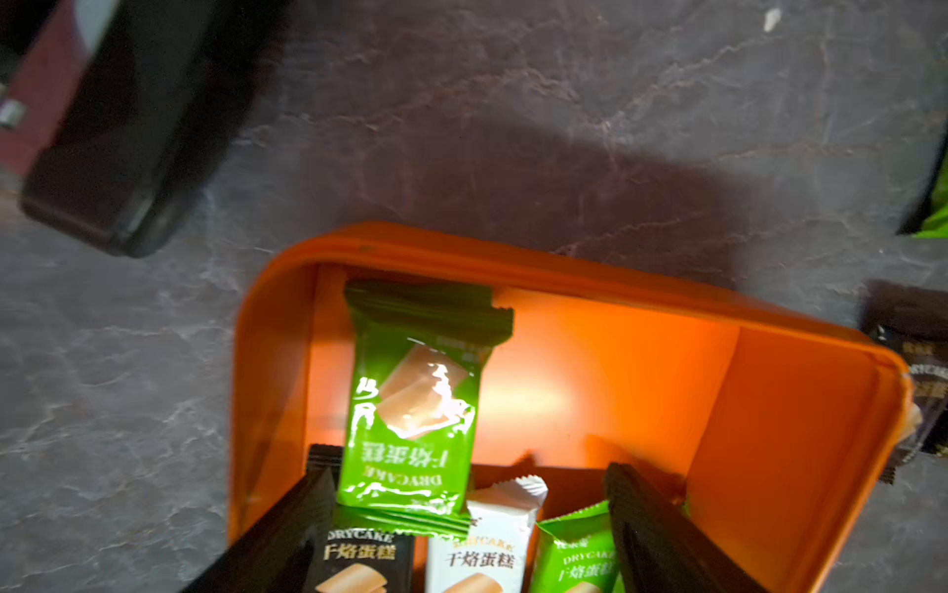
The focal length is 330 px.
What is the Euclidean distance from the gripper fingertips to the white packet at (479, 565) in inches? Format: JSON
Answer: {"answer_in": 3.3}
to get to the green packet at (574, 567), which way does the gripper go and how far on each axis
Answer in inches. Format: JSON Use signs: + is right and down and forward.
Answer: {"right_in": 1.9, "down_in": 3.4, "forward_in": 0.8}
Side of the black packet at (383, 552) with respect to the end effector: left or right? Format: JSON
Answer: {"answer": "left"}
